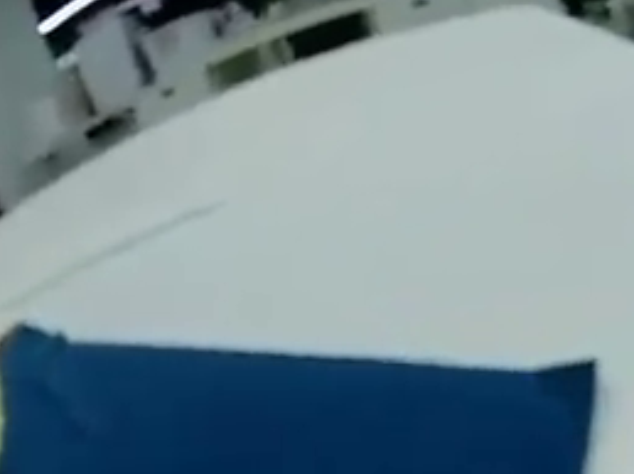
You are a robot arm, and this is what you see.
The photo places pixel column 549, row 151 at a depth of 0.306 m.
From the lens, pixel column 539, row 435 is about 0.139 m away.
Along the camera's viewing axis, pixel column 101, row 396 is 0.263 m out.
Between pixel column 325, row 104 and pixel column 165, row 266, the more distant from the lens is pixel column 325, row 104.
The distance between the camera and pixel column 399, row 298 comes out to 0.232 m.
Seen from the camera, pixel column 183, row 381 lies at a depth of 0.243 m.
